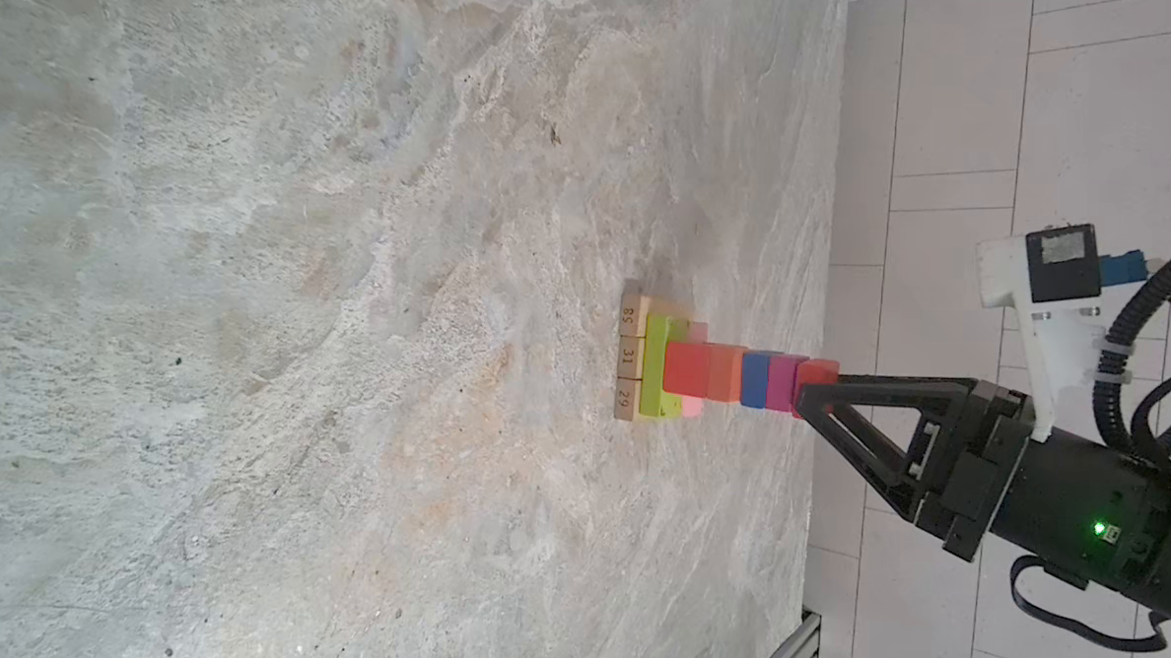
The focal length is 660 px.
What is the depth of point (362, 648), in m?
0.285
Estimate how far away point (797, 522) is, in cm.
75.3
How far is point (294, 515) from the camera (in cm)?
25.4
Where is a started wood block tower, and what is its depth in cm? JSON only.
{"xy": [679, 369], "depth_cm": 40.7}
